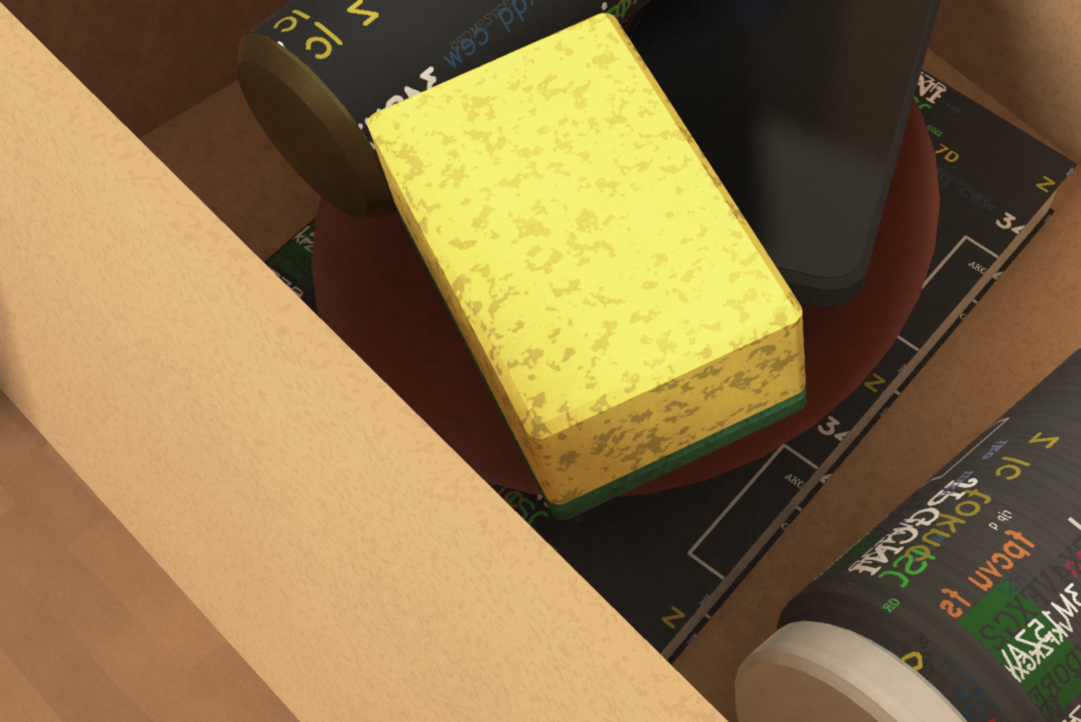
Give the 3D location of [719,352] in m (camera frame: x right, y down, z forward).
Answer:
(0.034, -0.002, 0.370)

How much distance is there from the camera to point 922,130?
1.626ft

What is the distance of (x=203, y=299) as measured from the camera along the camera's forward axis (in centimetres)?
35.9

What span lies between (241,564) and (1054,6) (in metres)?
0.293

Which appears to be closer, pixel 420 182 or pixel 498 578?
pixel 498 578

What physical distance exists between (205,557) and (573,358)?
0.434 ft

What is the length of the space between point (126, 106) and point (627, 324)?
0.781ft

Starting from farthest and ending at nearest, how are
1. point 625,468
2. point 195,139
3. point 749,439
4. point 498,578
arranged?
point 195,139 → point 749,439 → point 625,468 → point 498,578

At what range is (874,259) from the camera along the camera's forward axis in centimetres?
48.5

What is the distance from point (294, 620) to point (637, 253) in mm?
119

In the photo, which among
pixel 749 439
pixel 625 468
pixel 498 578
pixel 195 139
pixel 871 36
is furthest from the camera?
pixel 195 139

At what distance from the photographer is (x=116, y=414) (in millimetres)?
451

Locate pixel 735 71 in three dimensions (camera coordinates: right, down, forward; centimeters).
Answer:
(4.8, -7.1, 48.1)

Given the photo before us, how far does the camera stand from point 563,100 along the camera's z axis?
15.93 inches

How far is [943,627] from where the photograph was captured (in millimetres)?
414

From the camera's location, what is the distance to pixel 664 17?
497mm

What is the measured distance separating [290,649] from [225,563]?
25 millimetres

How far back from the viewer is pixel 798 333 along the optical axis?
376 millimetres

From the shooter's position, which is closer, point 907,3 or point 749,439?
point 749,439

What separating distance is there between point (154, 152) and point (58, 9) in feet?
0.226

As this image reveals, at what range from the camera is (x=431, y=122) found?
407 millimetres

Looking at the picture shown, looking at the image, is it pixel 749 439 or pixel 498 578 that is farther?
pixel 749 439

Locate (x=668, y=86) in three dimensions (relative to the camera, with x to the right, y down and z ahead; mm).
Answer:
(31, -67, 474)
